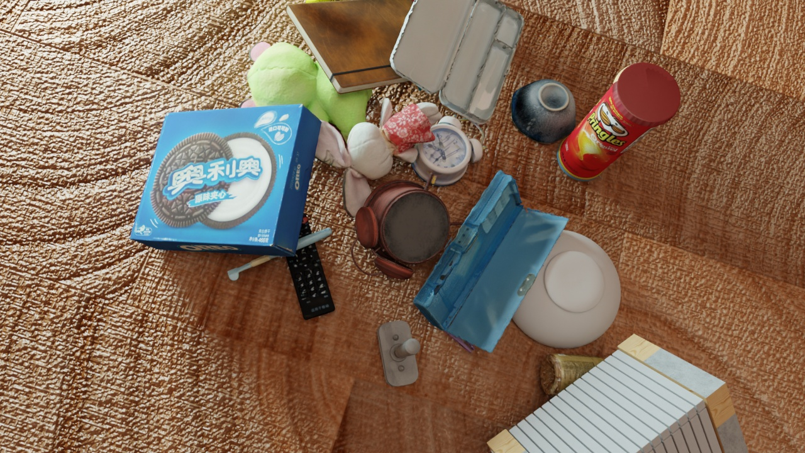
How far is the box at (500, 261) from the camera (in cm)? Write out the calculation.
Opposite edges: (514, 178), (427, 320)
Actual size ≈ 22.9 cm
Size in pixels = √((514 − 427)² + (320 − 178)²) = 167 px
Focal length ≈ 580 px
Distance from the camera = focal length × actual size / size in pixels = 580 × 22.9 / 167 = 79.5 cm
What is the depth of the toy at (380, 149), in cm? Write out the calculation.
Opposite edges: (343, 204), (441, 114)
Actual size ≈ 18.9 cm
Size in pixels = √((441 − 343)² + (204 − 114)²) = 133 px
Distance from the camera = focal length × actual size / size in pixels = 580 × 18.9 / 133 = 82.4 cm
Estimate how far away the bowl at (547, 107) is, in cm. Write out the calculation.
Opposite edges: (511, 111), (575, 111)
Actual size ≈ 10.2 cm
Size in pixels = 575 − 511 = 64 px
Distance from the camera = focal length × actual size / size in pixels = 580 × 10.2 / 64 = 92.4 cm
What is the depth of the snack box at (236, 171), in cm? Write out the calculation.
Opposite edges: (144, 185), (309, 185)
Actual size ≈ 22.3 cm
Size in pixels = 309 − 144 = 165 px
Distance from the camera = focal length × actual size / size in pixels = 580 × 22.3 / 165 = 78.4 cm
